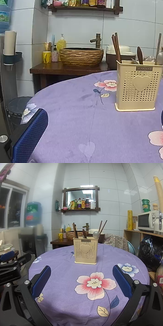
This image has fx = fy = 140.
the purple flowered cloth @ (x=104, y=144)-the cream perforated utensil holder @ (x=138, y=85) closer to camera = the purple flowered cloth
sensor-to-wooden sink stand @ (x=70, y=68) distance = 106.2 centimetres
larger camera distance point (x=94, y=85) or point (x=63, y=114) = point (x=94, y=85)
